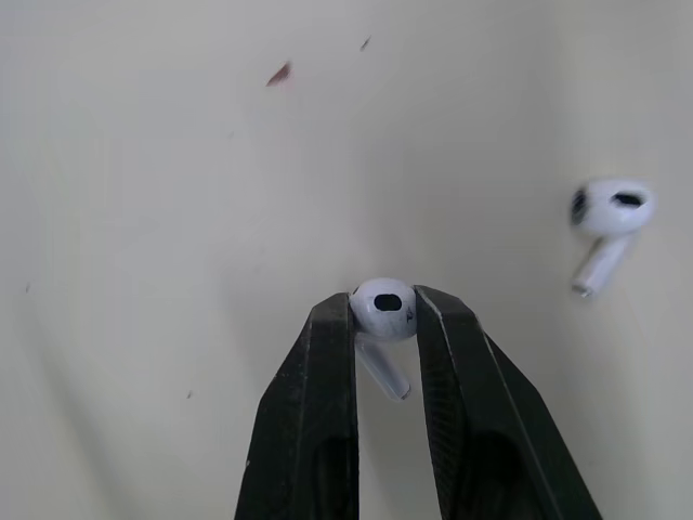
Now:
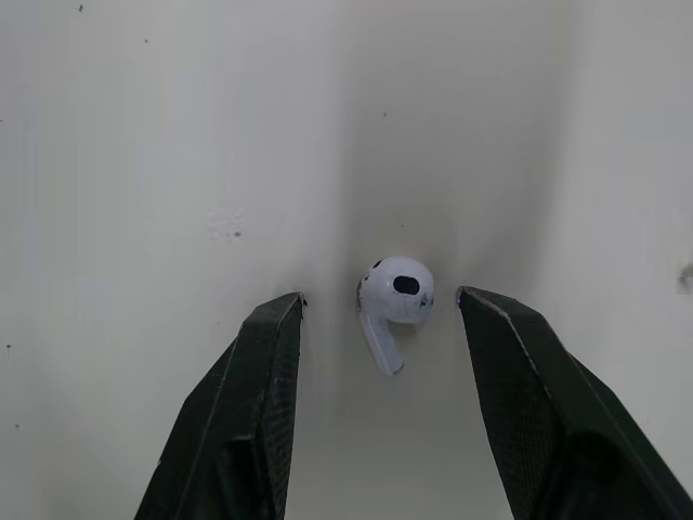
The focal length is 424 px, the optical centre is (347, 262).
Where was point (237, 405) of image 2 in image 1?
on the gripper
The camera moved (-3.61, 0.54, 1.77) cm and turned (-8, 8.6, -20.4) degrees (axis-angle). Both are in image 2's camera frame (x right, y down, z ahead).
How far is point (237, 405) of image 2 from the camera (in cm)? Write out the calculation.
In image 1: it moves with the camera, so can't triangulate
Depth by eye: about 6.4 cm
